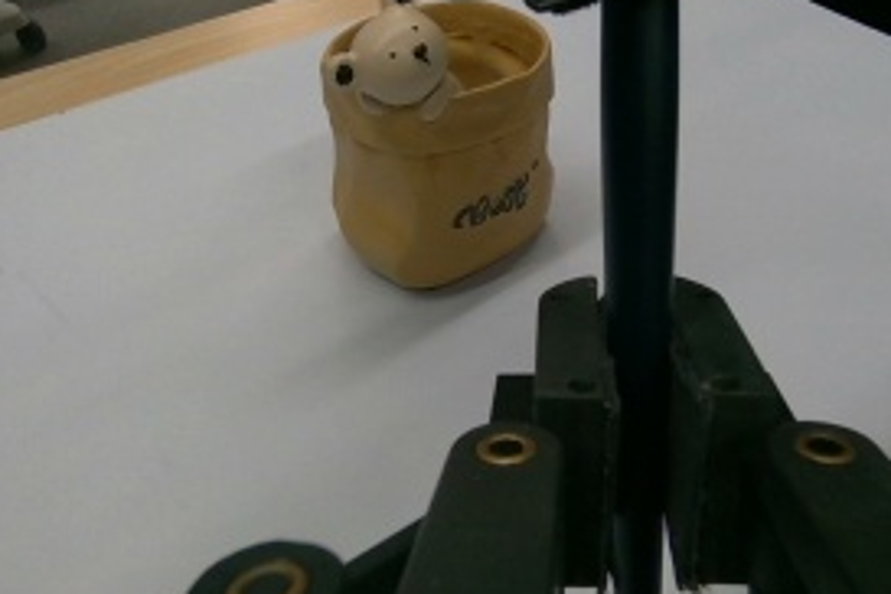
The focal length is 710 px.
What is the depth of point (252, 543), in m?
0.20
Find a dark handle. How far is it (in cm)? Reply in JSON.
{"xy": [638, 151], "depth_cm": 7.4}
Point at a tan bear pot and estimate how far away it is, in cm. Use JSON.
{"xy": [442, 135], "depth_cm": 21.9}
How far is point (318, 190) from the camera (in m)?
0.30
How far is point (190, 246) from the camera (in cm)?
27.7
